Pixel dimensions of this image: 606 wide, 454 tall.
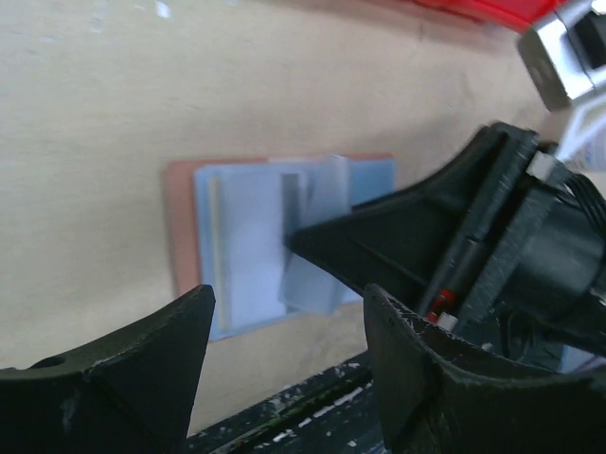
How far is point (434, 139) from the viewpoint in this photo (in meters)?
0.295

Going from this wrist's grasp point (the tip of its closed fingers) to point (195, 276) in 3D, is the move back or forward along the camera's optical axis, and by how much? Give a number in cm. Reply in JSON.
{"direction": "forward", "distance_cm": 5.5}

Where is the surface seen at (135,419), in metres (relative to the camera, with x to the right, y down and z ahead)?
(-0.037, 0.041, 0.078)

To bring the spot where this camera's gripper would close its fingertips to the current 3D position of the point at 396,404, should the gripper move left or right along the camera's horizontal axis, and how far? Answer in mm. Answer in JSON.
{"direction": "right", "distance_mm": 31}

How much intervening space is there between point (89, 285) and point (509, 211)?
0.636 feet

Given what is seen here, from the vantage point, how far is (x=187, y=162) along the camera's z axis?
19.2 centimetres

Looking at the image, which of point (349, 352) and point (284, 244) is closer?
point (284, 244)

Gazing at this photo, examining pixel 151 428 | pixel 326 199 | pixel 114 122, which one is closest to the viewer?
pixel 151 428

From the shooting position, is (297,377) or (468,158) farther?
(297,377)

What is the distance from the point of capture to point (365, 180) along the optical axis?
10.14 inches

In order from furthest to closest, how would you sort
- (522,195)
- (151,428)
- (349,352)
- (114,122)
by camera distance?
(349,352) → (114,122) → (522,195) → (151,428)

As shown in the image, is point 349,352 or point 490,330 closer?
point 349,352

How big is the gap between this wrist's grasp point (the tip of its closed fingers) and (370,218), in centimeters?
5.8

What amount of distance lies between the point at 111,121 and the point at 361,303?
199 millimetres

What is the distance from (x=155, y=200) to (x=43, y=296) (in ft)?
0.216

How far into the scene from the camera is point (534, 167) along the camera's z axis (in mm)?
140

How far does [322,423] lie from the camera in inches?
10.43

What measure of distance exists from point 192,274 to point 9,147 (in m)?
0.099

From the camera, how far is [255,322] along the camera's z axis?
22.7 cm

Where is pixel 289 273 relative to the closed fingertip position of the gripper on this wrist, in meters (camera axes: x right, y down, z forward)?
(-0.003, 0.002, 0.082)

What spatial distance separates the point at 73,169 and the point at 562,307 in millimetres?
228

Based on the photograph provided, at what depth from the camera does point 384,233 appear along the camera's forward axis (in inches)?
6.96

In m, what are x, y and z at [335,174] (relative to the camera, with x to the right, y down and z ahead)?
(0.017, -0.034, 0.224)

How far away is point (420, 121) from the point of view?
284 millimetres

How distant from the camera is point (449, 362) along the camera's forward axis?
70 millimetres

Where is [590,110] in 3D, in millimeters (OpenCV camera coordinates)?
(116, -50, 150)

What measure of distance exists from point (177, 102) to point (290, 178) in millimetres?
76
